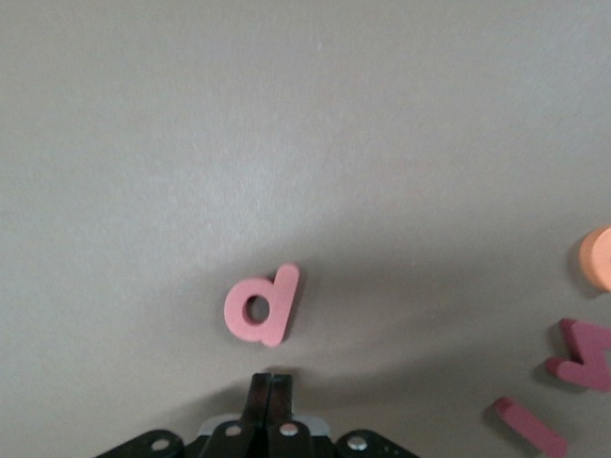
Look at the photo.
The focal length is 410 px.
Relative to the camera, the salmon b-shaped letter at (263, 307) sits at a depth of 16.5 centimeters.
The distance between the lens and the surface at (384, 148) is 16.7 centimeters.
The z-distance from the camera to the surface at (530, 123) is 16.7 centimeters.
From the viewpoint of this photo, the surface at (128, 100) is 16.6 centimeters away.
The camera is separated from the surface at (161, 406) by 16.3 centimeters.
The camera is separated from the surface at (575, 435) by 16.4 centimeters.
